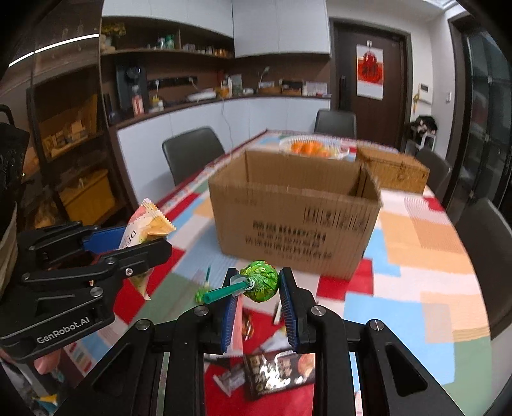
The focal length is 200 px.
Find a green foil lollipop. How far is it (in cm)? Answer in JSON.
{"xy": [262, 273], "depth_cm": 11.1}
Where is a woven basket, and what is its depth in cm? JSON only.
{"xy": [397, 171], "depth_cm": 49.7}
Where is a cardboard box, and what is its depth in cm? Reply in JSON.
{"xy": [306, 214], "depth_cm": 24.1}
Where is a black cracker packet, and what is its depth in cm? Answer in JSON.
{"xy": [274, 372], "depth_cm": 17.1}
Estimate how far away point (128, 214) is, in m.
1.070
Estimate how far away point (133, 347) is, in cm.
5.2
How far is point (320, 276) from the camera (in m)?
0.306
